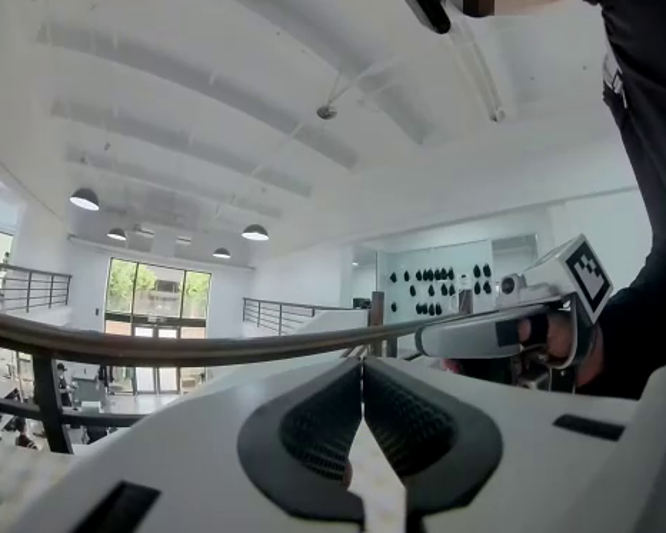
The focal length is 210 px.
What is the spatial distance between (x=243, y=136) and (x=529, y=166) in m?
4.288

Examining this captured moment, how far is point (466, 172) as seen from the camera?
237.9 cm

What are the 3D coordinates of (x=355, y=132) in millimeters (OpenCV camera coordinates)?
(314, -2154, 3088)

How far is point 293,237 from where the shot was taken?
17.927 feet

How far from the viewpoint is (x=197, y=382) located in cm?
690.4

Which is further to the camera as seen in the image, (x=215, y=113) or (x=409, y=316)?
(x=409, y=316)

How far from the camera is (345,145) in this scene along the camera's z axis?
3.445m

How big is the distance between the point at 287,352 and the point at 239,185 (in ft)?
16.229

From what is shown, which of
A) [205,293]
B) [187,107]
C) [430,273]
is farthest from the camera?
[205,293]

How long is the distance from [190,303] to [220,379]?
6.576 metres

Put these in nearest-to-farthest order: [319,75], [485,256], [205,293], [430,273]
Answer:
[319,75] < [485,256] < [430,273] < [205,293]

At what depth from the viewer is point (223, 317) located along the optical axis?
7.417 meters

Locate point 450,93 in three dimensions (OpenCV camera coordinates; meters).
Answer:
(1.433, -2.191, 2.002)

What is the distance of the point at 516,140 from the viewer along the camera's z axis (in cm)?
185.5

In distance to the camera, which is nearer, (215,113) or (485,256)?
(215,113)

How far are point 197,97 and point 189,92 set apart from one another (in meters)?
0.153

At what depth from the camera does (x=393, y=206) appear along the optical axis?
10.670 feet

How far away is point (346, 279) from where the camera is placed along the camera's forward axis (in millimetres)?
4473

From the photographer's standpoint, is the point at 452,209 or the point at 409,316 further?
the point at 409,316

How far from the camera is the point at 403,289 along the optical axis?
5078 mm

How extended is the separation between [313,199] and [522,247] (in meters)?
6.450

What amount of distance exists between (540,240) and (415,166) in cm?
270.3

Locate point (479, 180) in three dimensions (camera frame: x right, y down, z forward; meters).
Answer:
(1.837, -1.087, 2.240)
